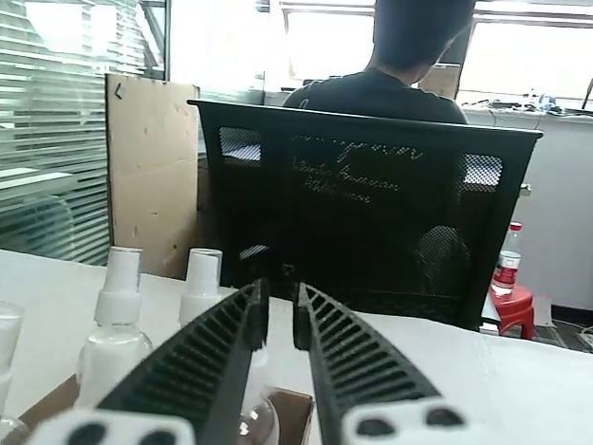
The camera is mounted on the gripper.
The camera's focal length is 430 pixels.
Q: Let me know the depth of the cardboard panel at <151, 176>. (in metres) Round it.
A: 1.20 m
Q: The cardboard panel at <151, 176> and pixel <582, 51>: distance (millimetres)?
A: 2012 mm
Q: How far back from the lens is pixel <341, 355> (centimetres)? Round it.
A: 10 cm
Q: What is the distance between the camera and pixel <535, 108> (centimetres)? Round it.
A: 204 cm
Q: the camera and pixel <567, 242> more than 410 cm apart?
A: No
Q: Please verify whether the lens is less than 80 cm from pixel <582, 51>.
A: No
